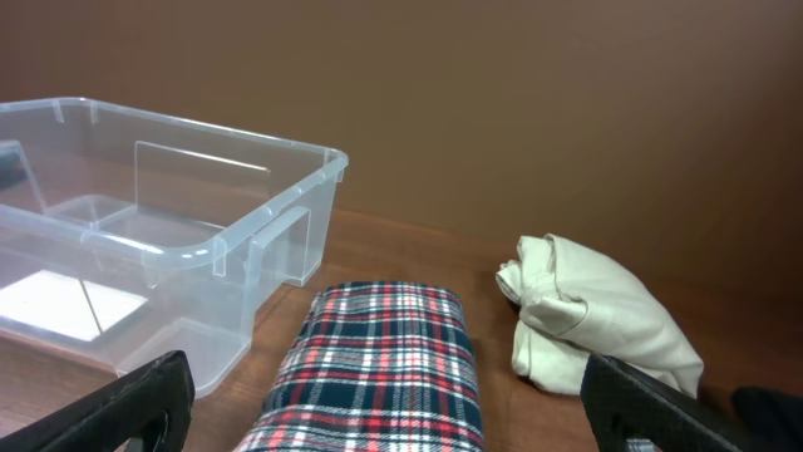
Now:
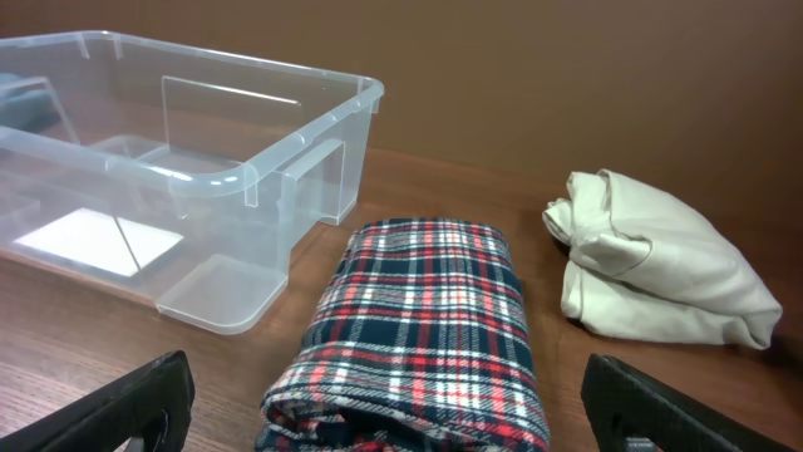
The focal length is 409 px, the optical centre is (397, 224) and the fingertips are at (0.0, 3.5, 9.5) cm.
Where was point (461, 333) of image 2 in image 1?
[413, 394]
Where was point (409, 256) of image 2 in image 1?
[368, 319]
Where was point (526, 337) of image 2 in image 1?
[475, 396]
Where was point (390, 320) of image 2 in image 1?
[348, 383]
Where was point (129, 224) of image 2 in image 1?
[93, 287]
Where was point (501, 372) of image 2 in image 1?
[450, 431]
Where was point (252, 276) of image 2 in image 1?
[216, 339]
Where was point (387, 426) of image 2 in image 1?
out of view
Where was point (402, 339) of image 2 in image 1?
[358, 402]
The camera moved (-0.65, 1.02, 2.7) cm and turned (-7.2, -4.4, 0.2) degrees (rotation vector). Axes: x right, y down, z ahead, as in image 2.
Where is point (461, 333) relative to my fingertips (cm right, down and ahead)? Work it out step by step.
Same point in image 1: (413, 394)
Lens distortion: small
With the camera's turn undone = (413, 394) rotated by (7.2, 4.4, -0.2) degrees = (444, 337)
Parallax in x = 444 - 461 = -17 px
Pixels from centre = 444 - 397 = 47 px
Depth = (focal length * move right - pixels from centre * move ahead) / parallax = (409 * (-0.65) - 47 * 2.7) / (-17) = (-265.85 - 126.9) / (-17) = -392.75 / (-17) = 23.1 cm
Right of the camera = (x - centre x) * depth / focal length = (461 - 397) * 23.1 / 409 = 3.6 cm
Down from the camera = (y - centre y) * depth / focal length = (333 - 224) * 23.1 / 409 = 6.2 cm
Offset = (right, down, depth) - fingertips = (3.6, 6.2, 23.1) - (0.0, 3.5, 9.5) = (3.6, 2.7, 13.6) cm
Between the fingers? no
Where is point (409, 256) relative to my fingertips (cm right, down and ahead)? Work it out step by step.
Same point in image 1: (368, 319)
Lens distortion: small
With the camera's turn undone = (368, 319) rotated by (7.2, 4.4, -0.2) degrees = (400, 266)
Parallax in y = 266 - 256 = 10 px
Pixels from centre = 266 - 224 = 42 px
Depth = (focal length * move down - pixels from centre * move ahead) / parallax = (409 * 1.02 - 42 * 2.7) / 10 = (417.18 - 113.4) / 10 = 303.78 / 10 = 30.4 cm
Right of the camera = (x - centre x) * depth / focal length = (409 - 397) * 30.4 / 409 = 0.9 cm
Down from the camera = (y - centre y) * depth / focal length = (256 - 224) * 30.4 / 409 = 2.4 cm
Offset = (right, down, depth) - fingertips = (0.9, 2.4, 30.4) - (0.0, 3.5, 9.5) = (0.9, -1.1, 20.9) cm
Between the fingers? no
